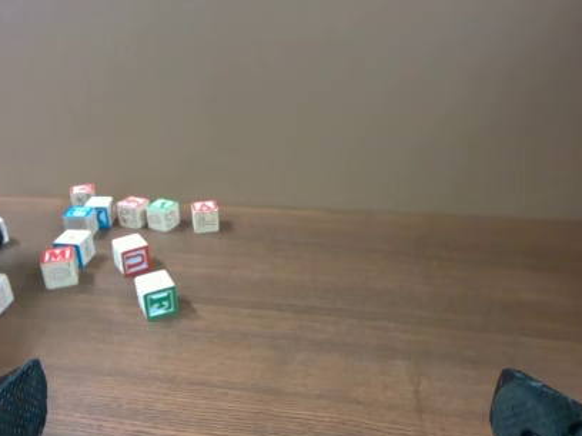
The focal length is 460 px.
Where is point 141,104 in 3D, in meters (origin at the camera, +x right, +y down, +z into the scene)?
(-0.194, -0.147, 0.593)

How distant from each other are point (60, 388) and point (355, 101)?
43.9 centimetres

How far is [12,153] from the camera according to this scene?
636 mm

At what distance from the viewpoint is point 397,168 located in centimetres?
60.7

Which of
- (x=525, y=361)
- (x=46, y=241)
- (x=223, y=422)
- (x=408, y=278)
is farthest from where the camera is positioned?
(x=46, y=241)

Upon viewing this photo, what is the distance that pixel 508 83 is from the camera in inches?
21.72

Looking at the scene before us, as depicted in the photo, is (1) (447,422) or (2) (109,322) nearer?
(1) (447,422)

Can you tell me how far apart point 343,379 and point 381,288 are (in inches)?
5.33

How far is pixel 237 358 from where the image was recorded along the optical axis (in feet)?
1.211

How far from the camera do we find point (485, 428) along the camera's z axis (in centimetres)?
31.4

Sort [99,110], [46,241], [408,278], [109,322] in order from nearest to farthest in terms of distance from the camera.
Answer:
[109,322], [408,278], [46,241], [99,110]

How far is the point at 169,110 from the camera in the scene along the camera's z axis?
594 mm

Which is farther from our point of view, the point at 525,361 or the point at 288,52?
the point at 288,52

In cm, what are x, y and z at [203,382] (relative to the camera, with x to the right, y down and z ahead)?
(-6.6, 12.4, 34.4)

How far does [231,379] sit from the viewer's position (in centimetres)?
34.8

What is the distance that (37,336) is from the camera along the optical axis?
1.258 feet

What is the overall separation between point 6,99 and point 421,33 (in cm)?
53.8

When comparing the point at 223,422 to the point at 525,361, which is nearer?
the point at 223,422

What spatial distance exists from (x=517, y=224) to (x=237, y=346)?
413mm

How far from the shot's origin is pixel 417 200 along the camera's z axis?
624 mm

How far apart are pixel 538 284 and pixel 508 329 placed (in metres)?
0.096

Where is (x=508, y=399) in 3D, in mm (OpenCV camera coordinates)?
(42, 35, 90)

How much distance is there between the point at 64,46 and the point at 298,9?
29.6 centimetres
